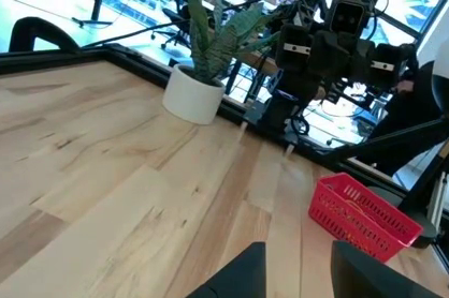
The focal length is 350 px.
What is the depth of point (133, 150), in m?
0.452
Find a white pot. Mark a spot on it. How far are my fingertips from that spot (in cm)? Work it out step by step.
Where the fingertips would meet: pixel (303, 257), depth ≈ 11.0 cm
White pot: pixel (193, 98), depth ≈ 60.4 cm
Ahead = object depth − fingertip depth = 60.4 − 11.0 = 49.4 cm
Right of the fingertips ≈ -14.4 cm
Down from the fingertips ≈ -19.1 cm
Distance = √(ahead² + right² + down²) = √(49.4² + (-14.4)² + (-19.1)²) = 54.9 cm
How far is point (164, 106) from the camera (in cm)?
63.3
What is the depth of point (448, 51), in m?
0.533
